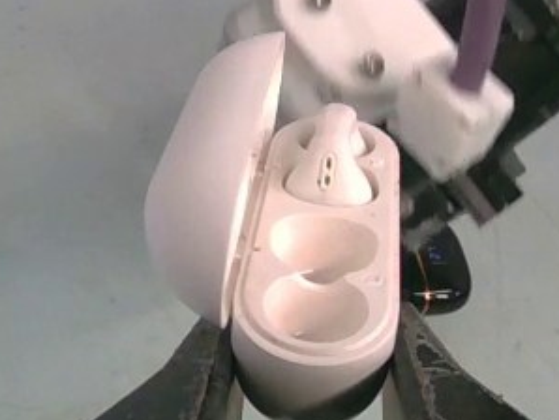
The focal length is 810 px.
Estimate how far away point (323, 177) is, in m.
0.13
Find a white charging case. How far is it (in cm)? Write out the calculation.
Pixel: (276, 263)
Opposite edges: (192, 90), (385, 360)
Size in the image = sqrt((385 - 192)^2 + (360 - 90)^2) = 332 px
Actual size: about 5.1 cm
Distance = focal length * actual size / size in the image = 810 * 5.1 / 332 = 12.4 cm
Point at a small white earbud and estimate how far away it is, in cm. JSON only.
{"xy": [325, 182], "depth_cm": 13.3}
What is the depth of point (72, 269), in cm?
36.8
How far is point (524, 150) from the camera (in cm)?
49.0
